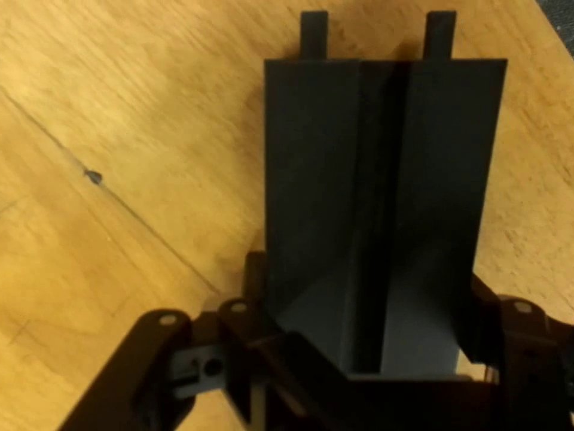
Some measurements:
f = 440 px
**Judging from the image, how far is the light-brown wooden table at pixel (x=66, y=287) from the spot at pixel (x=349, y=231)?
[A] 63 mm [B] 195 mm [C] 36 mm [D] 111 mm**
[D] 111 mm

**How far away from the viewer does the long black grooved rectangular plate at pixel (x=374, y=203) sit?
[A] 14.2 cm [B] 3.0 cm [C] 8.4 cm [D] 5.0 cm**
[A] 14.2 cm

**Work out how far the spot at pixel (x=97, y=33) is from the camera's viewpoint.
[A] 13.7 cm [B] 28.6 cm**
[A] 13.7 cm

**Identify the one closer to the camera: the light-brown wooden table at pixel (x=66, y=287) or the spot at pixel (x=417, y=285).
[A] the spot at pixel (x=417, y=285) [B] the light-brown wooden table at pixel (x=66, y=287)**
[A] the spot at pixel (x=417, y=285)

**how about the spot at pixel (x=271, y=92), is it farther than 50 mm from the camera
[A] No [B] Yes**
[B] Yes

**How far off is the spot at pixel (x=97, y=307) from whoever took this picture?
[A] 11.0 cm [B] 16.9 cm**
[B] 16.9 cm

